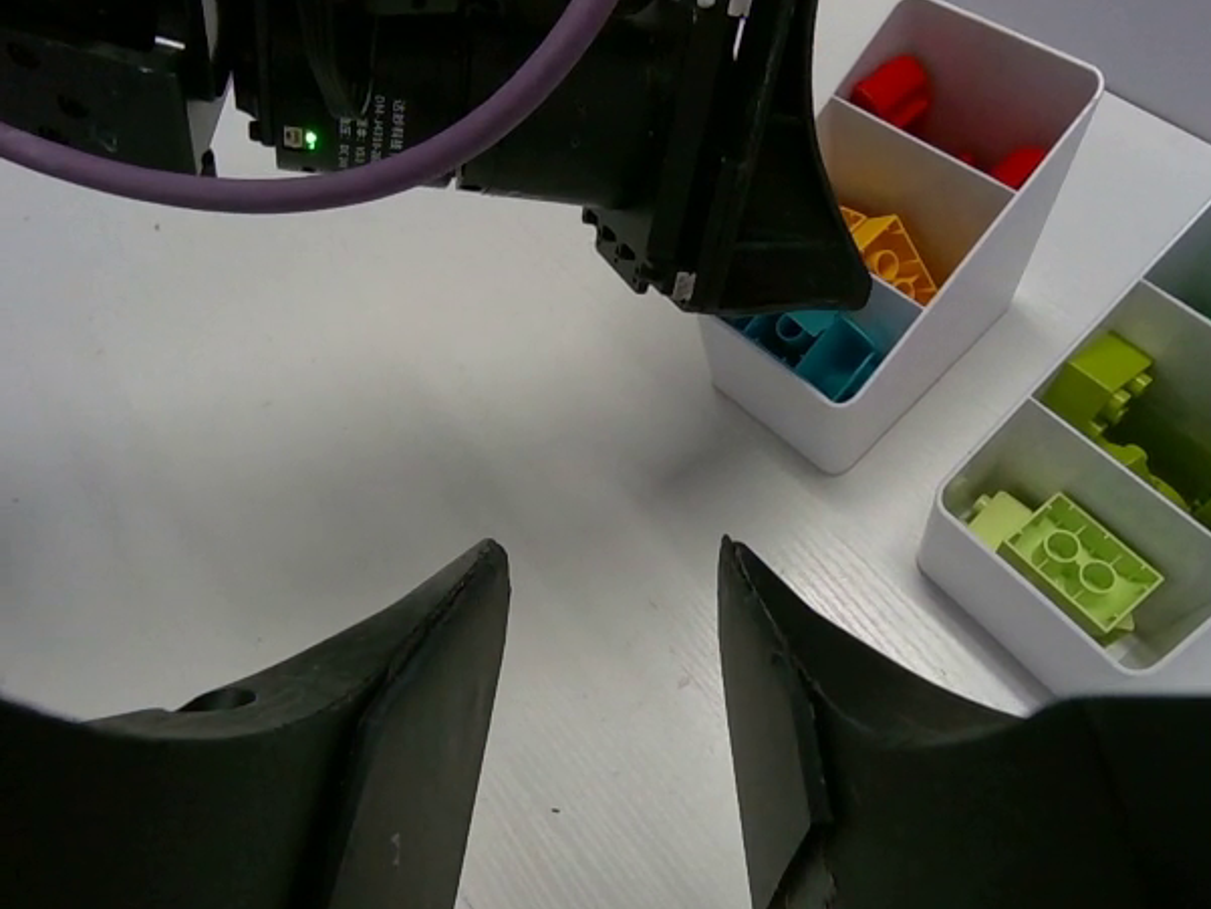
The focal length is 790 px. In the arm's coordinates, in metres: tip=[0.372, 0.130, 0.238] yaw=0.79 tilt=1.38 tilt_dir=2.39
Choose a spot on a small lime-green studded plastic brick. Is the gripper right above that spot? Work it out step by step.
Small lime-green studded plastic brick: pixel (1095, 387)
Going straight down, the gripper lands at: (706, 748)
Gap right in the picture ≈ 0.154 m
Gap up in the picture ≈ 0.107 m
Picture right, in the arm's axes = (cos(yaw), sin(yaw)) = (cos(0.79), sin(0.79)) = (0.704, 0.710)
Picture up, in the arm's axes = (-sin(yaw), cos(yaw)) = (-0.710, 0.704)
Move = gap right * picture right + gap up * picture up = 0.154 * (0.704, 0.710) + 0.107 * (-0.710, 0.704) = (0.032, 0.185) m
Goal = tip + move = (0.372, 0.130) + (0.032, 0.185) = (0.404, 0.315) m
Length of the move = sqrt(0.032^2 + 0.185^2) = 0.188 m
Lined up (within 0.02 m)? 0.188 >= 0.02, so no
